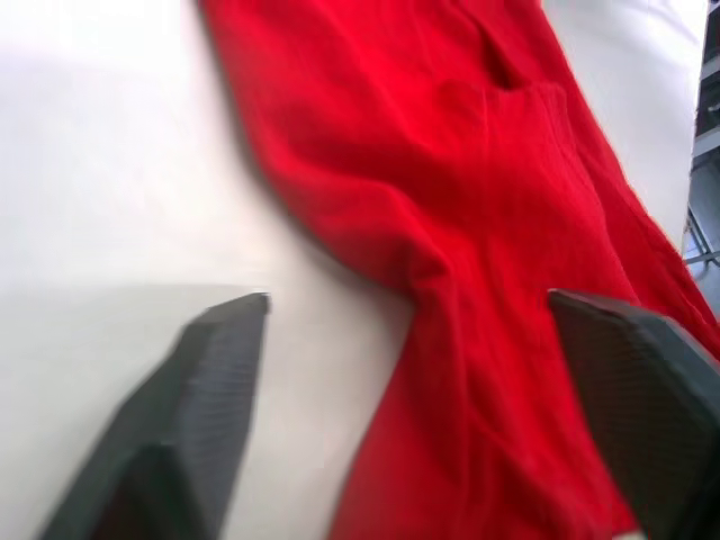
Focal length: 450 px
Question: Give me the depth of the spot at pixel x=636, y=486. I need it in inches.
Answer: 3 inches.

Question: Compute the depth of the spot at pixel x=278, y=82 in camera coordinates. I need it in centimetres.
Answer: 12 centimetres.

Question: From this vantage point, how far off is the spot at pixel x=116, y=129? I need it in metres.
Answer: 0.11 metres.

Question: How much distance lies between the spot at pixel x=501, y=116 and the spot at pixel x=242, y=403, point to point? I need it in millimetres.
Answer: 123 millimetres.

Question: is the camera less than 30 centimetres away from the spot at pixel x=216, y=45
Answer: Yep.

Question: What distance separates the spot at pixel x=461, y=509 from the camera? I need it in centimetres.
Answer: 10 centimetres.

